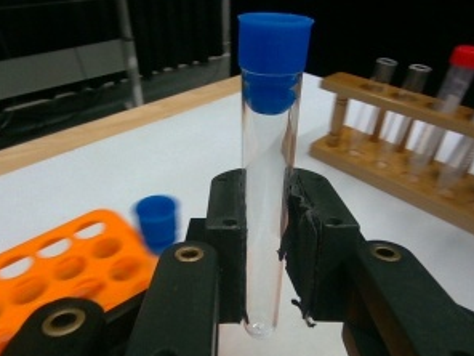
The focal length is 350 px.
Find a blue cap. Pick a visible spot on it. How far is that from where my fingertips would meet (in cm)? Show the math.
Where the fingertips would meet: at (263, 211), depth ≈ 11.4 cm
Blue cap: at (273, 31), depth ≈ 6.1 cm
Ahead = object depth - fingertip depth = 6.1 - 11.4 = -5.3 cm
Right of the fingertips ≈ -0.3 cm
Down from the fingertips ≈ -3.5 cm
Total distance = √(ahead² + right² + down²) = √((-5.3)² + (-0.3)² + (-3.5)²) = 6.4 cm
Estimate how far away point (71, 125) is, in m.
1.79
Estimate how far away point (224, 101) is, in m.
0.50
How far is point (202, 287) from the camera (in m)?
0.06
